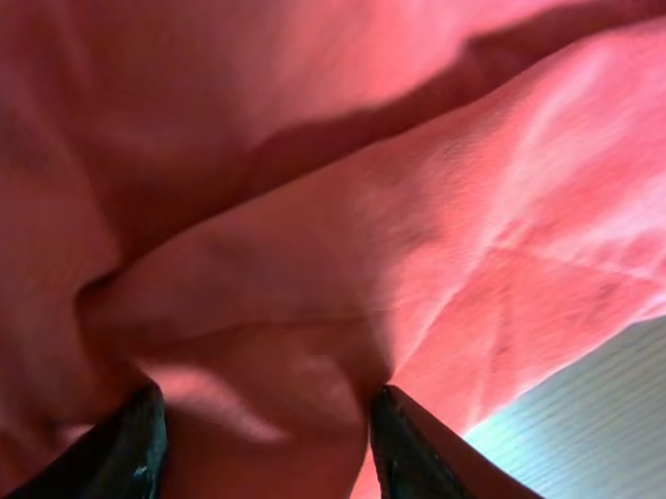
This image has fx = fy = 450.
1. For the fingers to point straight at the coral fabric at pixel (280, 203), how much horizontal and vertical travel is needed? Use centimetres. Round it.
Right: 0 cm / up: 4 cm.
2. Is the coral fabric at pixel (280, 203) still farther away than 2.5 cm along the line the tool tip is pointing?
No.
